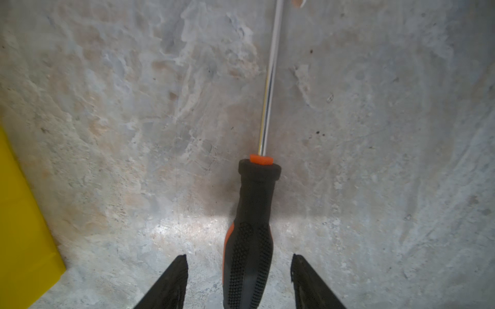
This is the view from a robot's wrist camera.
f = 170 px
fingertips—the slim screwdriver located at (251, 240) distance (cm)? 1.0
